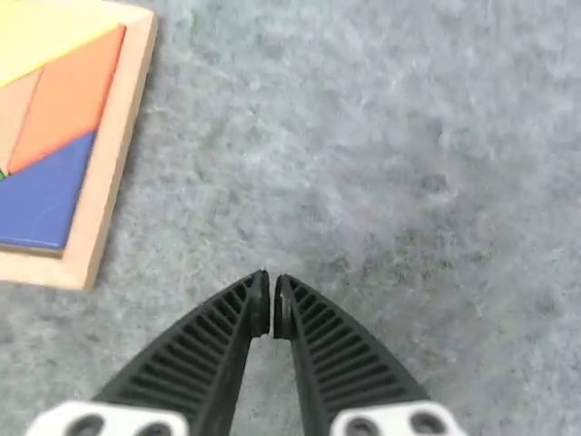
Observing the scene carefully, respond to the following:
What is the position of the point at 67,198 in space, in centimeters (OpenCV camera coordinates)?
(-9.0, -0.8, 16.1)

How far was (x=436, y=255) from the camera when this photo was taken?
176 millimetres

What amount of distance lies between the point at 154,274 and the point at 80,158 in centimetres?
5.6

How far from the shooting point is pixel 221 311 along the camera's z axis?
111 mm

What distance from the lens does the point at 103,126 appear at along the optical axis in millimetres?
167

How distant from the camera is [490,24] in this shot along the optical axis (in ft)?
0.696

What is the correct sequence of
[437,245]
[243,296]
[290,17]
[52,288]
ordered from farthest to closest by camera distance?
[290,17]
[437,245]
[52,288]
[243,296]

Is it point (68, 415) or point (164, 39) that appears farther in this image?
point (164, 39)

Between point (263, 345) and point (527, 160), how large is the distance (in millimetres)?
148

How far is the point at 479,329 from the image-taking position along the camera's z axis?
0.170 m

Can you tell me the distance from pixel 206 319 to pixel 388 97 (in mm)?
139

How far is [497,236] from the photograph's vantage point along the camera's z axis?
0.182 meters

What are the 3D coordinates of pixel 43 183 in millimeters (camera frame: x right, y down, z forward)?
(-101, -14, 161)

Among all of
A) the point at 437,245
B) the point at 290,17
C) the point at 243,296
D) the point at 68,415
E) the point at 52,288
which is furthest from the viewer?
the point at 290,17

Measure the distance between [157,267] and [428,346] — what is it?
0.369ft

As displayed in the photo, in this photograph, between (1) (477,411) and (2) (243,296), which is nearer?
(2) (243,296)

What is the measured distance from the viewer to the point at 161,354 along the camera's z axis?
0.298 feet

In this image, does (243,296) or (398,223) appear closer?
(243,296)

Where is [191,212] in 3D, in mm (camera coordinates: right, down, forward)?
(-44, -3, 168)

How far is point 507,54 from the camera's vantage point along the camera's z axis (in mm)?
209

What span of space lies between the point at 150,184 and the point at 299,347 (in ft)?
0.336

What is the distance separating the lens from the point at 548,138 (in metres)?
0.199

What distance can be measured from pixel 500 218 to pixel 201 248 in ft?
0.433
